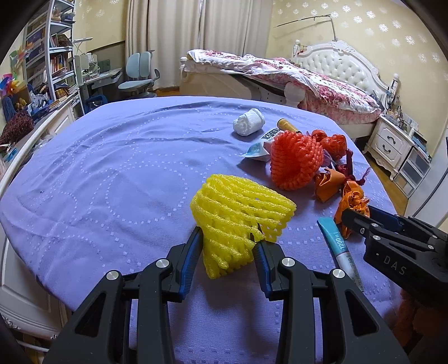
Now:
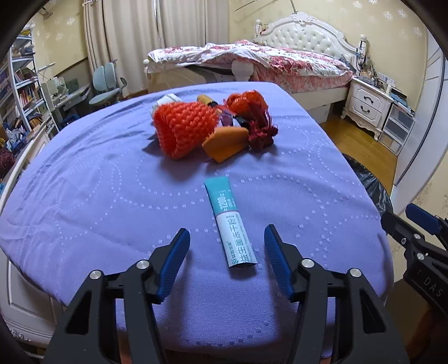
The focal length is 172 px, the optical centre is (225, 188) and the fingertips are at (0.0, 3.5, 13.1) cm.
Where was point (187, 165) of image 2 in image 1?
[296, 199]
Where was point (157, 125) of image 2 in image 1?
[278, 151]
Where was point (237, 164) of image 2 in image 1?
[335, 206]
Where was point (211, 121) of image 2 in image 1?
[321, 160]
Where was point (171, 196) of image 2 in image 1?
[291, 230]
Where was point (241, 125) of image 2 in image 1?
[335, 168]
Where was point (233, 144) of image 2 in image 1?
[333, 186]
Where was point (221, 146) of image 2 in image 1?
[327, 187]
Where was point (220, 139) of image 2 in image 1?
[331, 182]
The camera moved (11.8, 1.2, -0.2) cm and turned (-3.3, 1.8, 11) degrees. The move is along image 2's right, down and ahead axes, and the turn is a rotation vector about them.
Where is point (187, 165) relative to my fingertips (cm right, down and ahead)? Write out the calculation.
Same point in image 1: (296, 199)
Lens distortion: small
Corrected for the turn = (296, 199) rotated by (3.3, -1.8, -11) degrees = (290, 176)
Parallax in x = 290 - 187 = 103 px
Pixels from centre = 290 - 225 = 65 px
Depth = (focal length * move right - pixels from centre * move ahead) / parallax = (172 * 11.8 - 65 * (-0.2)) / 103 = (2029.6 - (-13)) / 103 = 2042.6 / 103 = 19.8 cm
Right of the camera = (x - centre x) * depth / focal length = (187 - 225) * 19.8 / 172 = -4.4 cm
Down from the camera = (y - centre y) * depth / focal length = (165 - 188) * 19.8 / 172 = -2.6 cm
From the fingertips = (right, down, depth) - fingertips = (-4.4, -2.6, 19.8) - (0.0, 3.5, 13.1) = (-4.4, -6.1, 6.7) cm
Would the fingertips close on that exact spot? no
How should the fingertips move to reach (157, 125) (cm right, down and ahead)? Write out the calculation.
Same point in image 1: (278, 151)
Lens distortion: too large to triangulate
Estimated depth: about 17.5 cm
Right of the camera: about -7.7 cm
Down from the camera: about -7.1 cm
From the fingertips = (right, down, depth) - fingertips = (-7.7, -7.1, 17.5) - (0.0, 3.5, 13.1) = (-7.7, -10.6, 4.4) cm
Would the fingertips close on that exact spot? no
